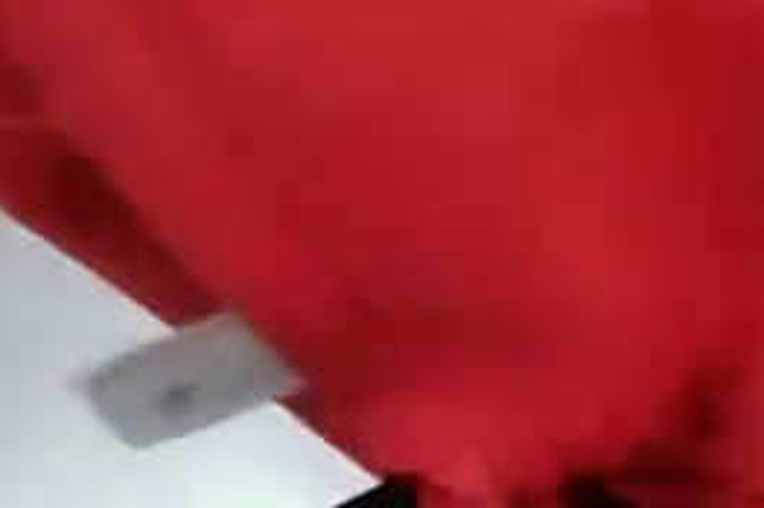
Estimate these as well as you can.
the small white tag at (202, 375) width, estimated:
10mm.
